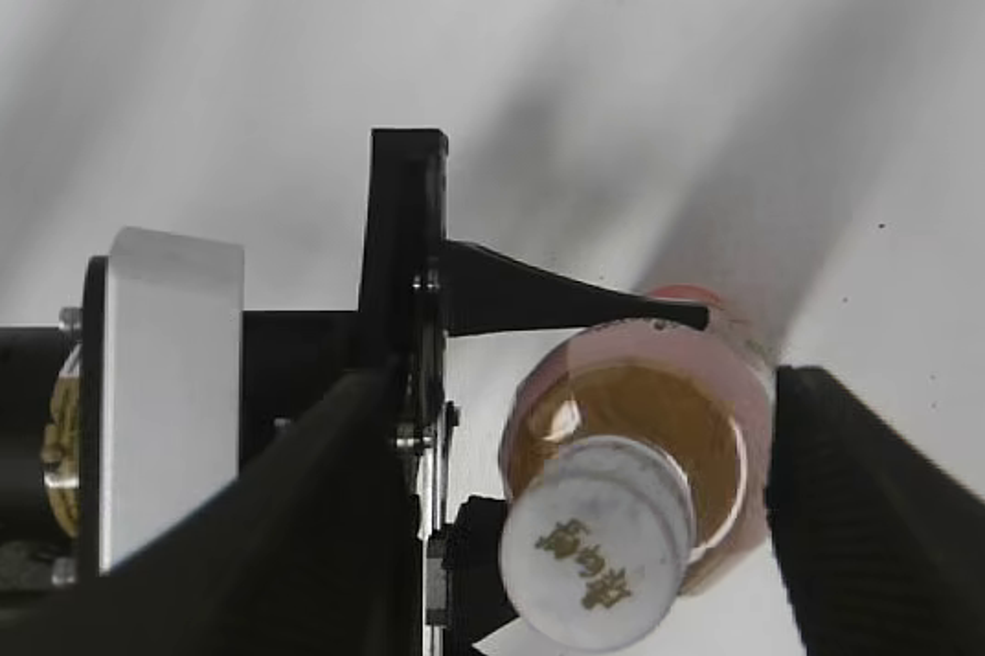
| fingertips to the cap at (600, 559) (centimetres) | 4 |
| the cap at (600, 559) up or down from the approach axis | down |
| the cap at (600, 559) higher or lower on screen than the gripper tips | lower |
